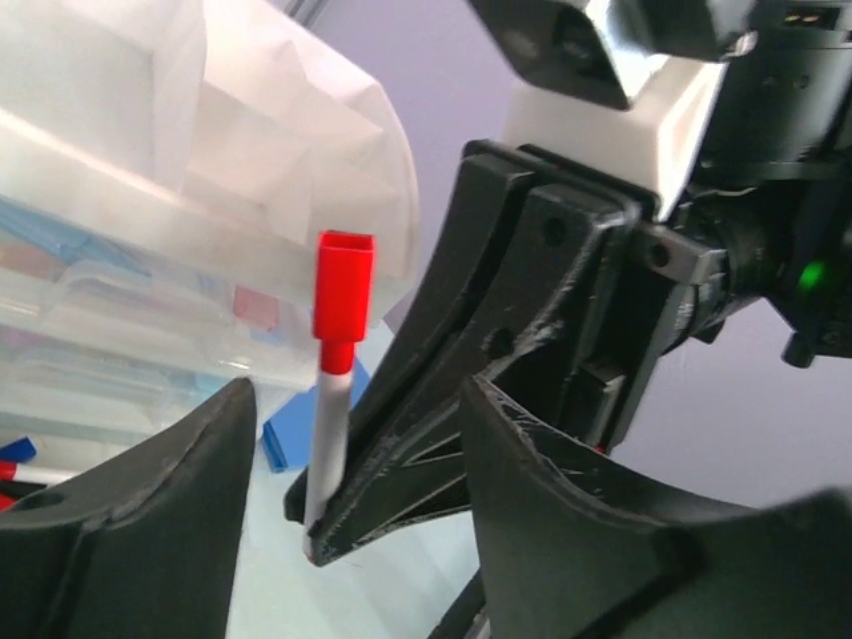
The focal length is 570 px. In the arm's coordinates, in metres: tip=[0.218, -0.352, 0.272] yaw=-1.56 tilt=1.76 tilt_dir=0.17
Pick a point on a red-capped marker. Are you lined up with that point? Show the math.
Red-capped marker: pixel (344, 266)
Going straight down, the gripper lands at: (347, 400)
Offset right in the picture ≈ -0.026 m
Offset up in the picture ≈ -0.001 m
Picture right, in the arm's axes = (cos(yaw), sin(yaw)) = (cos(-1.56), sin(-1.56)) = (0.011, -1.000)
Picture up, in the arm's axes = (-sin(yaw), cos(yaw)) = (1.000, 0.011)
Move = offset right * picture right + offset up * picture up = -0.026 * (0.011, -1.000) + (-0.001) * (1.000, 0.011) = (-0.001, 0.026) m
New position = tip + move = (0.218, -0.352) + (-0.001, 0.026) = (0.217, -0.326) m
Distance to move = sqrt((-0.001)^2 + 0.026^2) = 0.026 m
Lined up (within 0.02 m)? 0.026 >= 0.02, so no
